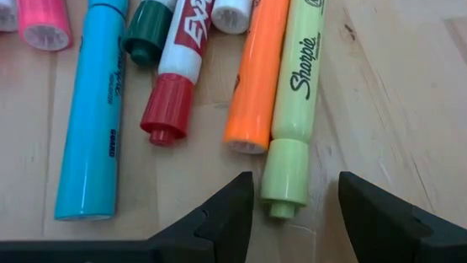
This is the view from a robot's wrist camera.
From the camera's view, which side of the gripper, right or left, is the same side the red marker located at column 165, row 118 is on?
Left

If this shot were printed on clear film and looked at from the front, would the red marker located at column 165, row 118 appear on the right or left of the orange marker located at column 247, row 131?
Left

